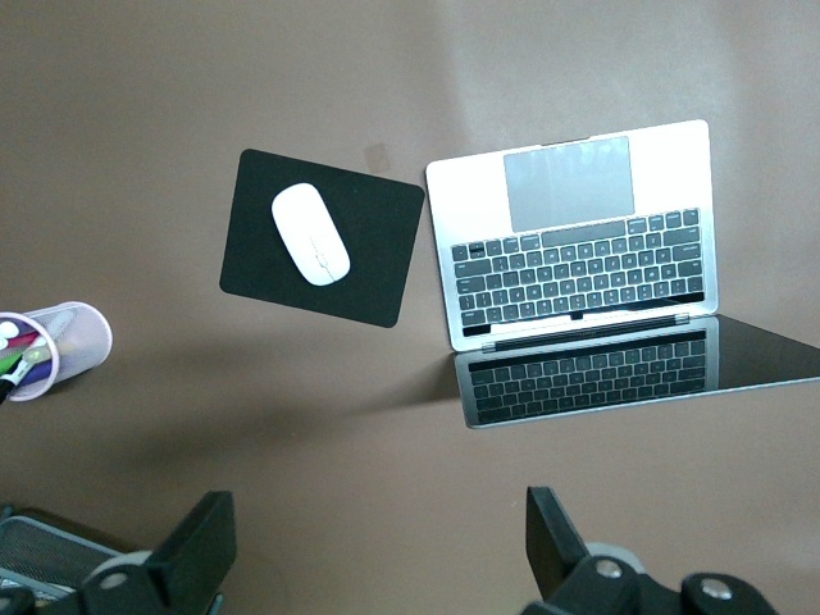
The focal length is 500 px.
To guard the white mouse against a sideways collision with the laptop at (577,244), on which side of the white mouse should a bumper go, left or right?
a) left
b) right
Answer: b)
If this photo were rotated 180 degrees, which side of the laptop would the white mouse be on: left or right?
a) right
b) left
Answer: a)
